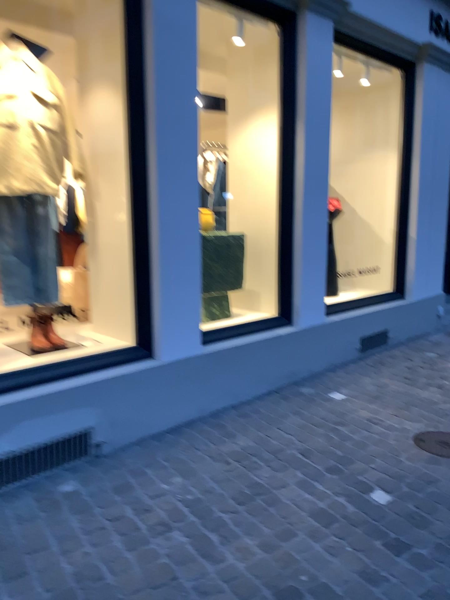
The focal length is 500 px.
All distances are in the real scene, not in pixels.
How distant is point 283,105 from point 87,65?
1.38 meters

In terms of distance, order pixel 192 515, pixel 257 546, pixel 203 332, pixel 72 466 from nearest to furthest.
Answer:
pixel 257 546, pixel 192 515, pixel 72 466, pixel 203 332

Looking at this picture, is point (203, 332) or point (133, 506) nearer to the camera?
point (133, 506)

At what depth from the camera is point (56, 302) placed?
3.05m

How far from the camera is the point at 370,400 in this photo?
3.31 metres

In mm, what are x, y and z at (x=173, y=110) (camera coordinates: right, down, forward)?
(-274, -993, 2697)

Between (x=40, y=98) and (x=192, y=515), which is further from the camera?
(x=40, y=98)

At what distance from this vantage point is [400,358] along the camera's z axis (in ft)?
13.8

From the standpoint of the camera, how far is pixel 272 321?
12.1ft

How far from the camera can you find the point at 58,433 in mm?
2385

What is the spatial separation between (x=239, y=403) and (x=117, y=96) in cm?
203

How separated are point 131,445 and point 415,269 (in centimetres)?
333

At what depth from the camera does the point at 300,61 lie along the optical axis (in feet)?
11.2

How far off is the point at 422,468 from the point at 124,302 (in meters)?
1.88

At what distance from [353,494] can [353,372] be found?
1.70m

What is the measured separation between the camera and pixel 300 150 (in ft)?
11.5

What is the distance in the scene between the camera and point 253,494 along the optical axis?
88.4 inches

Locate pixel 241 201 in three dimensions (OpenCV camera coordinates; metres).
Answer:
(0.14, -0.74, 4.03)

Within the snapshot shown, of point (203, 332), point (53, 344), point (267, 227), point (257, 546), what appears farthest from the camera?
point (267, 227)

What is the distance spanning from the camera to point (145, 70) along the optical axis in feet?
8.69

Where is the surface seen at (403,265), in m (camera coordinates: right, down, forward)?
(1.73, -0.28, 4.82)

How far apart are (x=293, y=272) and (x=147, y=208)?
4.34 feet
